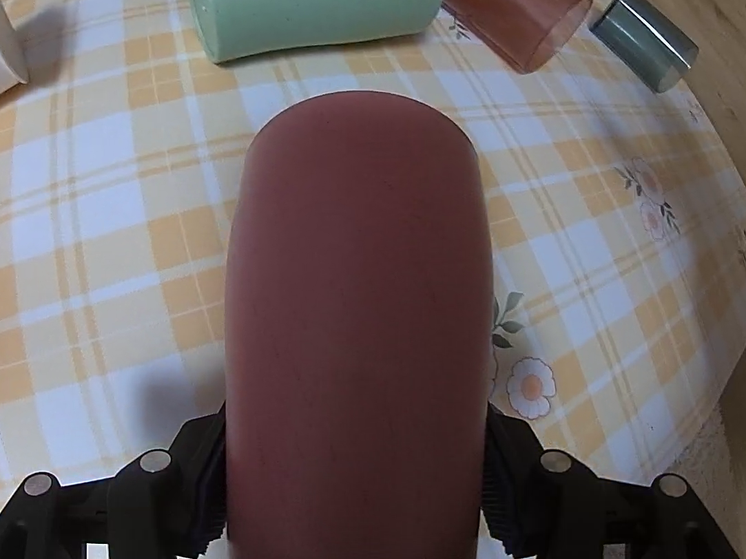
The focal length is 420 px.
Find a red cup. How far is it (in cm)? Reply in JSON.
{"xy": [359, 301], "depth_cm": 7.8}
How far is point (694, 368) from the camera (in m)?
0.197
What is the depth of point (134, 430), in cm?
11.5
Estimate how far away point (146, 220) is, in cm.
13.9
